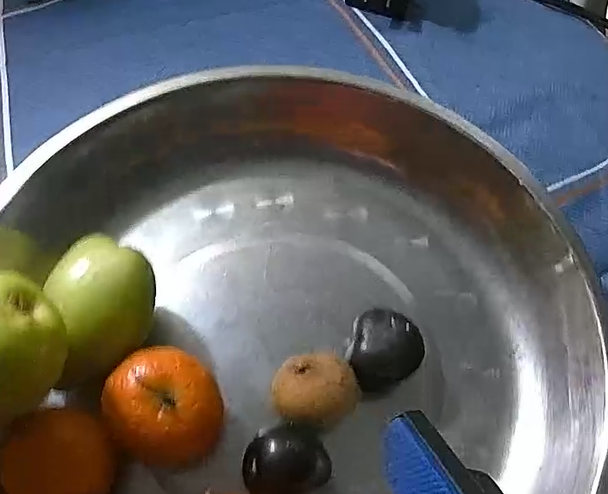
For the log: distance between the spot at <235, 454> and the spot at <462, 483> in cm? Leave out the unit.
9.8

How much distance separates the camera from the spot at <518, 53> in cm? Leave out the unit.
29.2

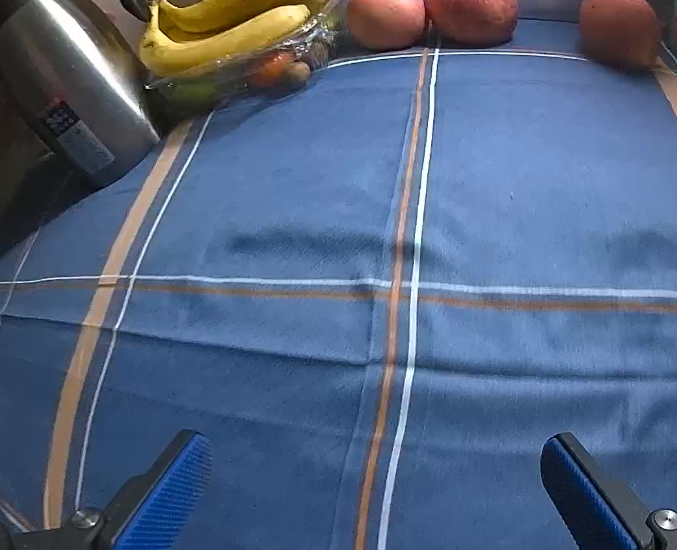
For the log: distance between the spot at <305, 2> and the spot at <110, 173> in cm? Leave out the unit.
24.5

How much distance separates the camera from the spot at <488, 124> in cm? Leave out the unit.
24.0

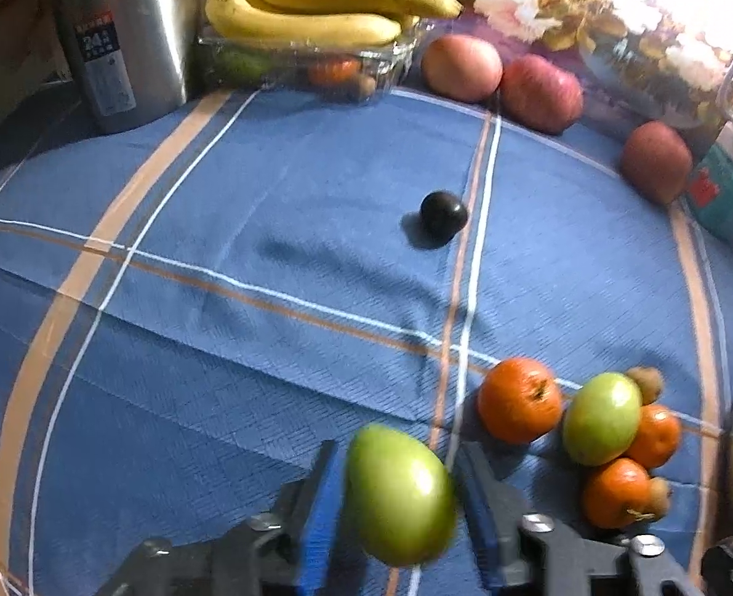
For the log: distance between the spot at <133, 160> and the spot at <348, 199> in cm? Leave out the unit.
17.5

How much distance separates the camera from the spot at <133, 160> in cm? Leave out the unit.
23.9

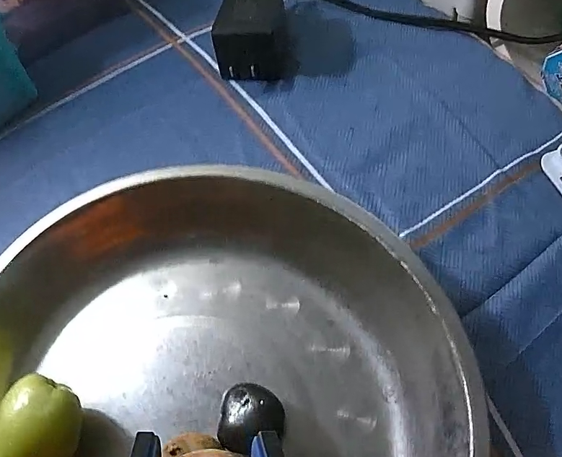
For the log: distance between the spot at <29, 303> and the spot at <301, 311> in cm? Leave out the unit.
12.8

How much distance separates the camera from the spot at <549, 234> in cm? Leave out the unit.
20.7

